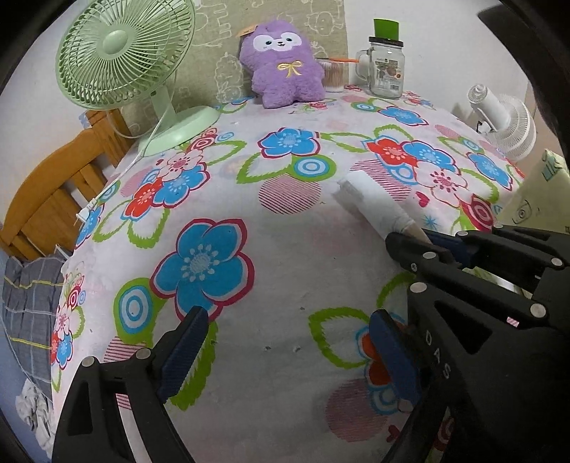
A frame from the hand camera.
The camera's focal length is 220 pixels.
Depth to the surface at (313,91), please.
around 32cm
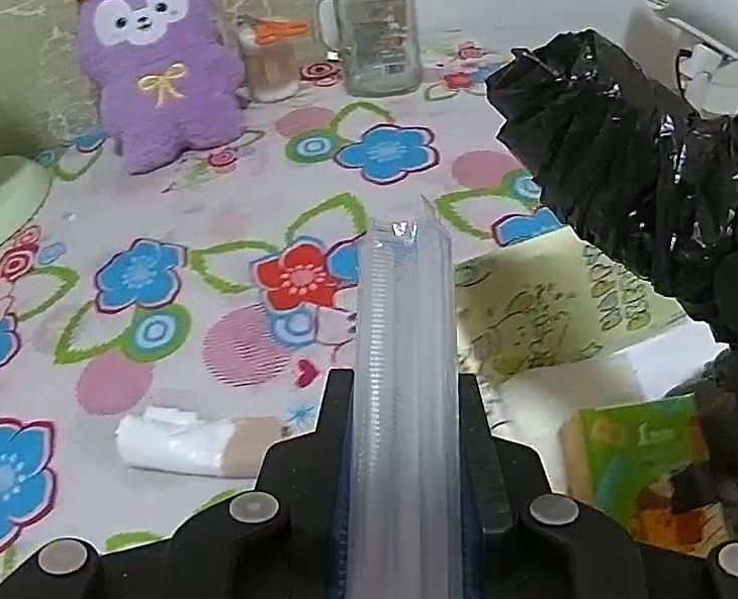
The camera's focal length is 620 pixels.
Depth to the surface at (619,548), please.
around 7cm
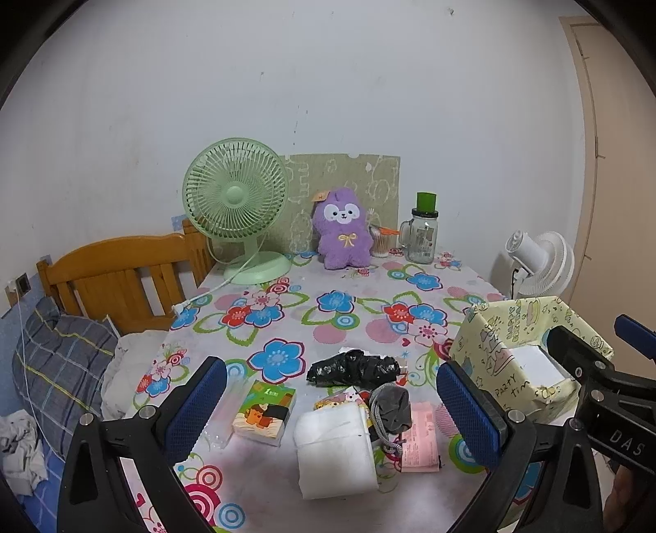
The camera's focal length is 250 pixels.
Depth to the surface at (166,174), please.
around 57cm
